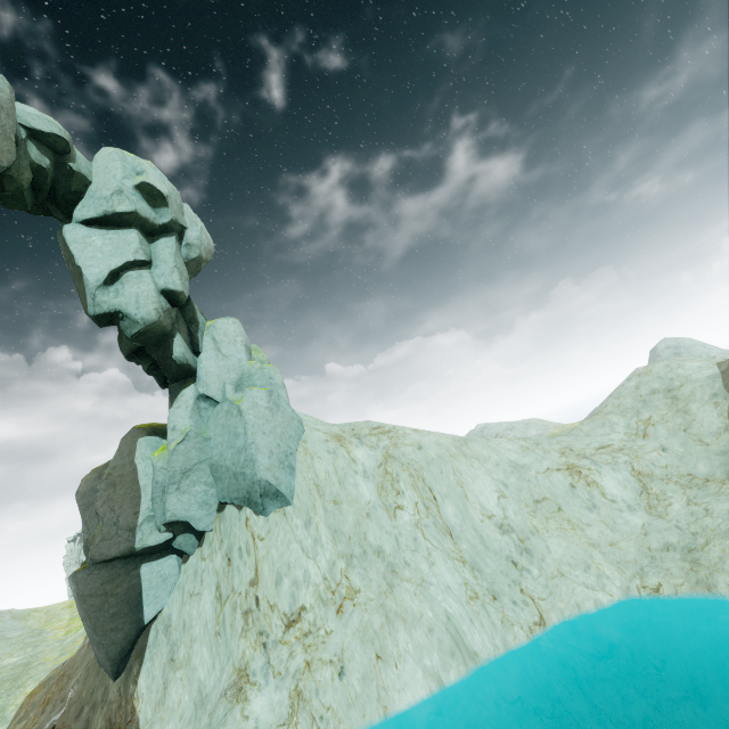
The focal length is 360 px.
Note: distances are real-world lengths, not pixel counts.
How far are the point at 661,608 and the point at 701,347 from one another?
128 feet

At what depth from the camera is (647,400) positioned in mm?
20156

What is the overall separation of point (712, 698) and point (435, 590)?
8.63m

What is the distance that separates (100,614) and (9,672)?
18.1 metres

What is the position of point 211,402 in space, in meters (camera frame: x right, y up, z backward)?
(-8.38, -2.09, -19.94)

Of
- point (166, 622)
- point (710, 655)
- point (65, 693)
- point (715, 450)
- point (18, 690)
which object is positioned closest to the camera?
point (710, 655)

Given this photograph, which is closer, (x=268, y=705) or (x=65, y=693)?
(x=268, y=705)

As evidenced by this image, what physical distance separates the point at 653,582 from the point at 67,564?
73.2 meters

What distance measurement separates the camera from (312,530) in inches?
683

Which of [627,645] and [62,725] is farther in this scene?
[62,725]

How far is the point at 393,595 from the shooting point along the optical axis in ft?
47.8

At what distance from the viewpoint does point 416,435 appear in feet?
68.0

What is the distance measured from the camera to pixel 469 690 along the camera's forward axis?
41.2 ft

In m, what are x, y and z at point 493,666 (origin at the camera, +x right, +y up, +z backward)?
(4.62, -10.82, -13.04)

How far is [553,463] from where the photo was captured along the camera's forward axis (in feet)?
62.1

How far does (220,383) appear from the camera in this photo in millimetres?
20281

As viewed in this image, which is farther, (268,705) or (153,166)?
(153,166)

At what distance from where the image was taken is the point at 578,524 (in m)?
16.5

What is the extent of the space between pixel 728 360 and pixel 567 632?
15.9 meters

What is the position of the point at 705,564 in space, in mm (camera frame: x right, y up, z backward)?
(11999, -7031, -12820)

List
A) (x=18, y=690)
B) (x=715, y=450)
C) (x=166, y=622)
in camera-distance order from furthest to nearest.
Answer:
(x=18, y=690), (x=166, y=622), (x=715, y=450)

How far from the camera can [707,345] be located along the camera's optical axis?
40.1 meters

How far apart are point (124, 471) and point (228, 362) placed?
7.79 m
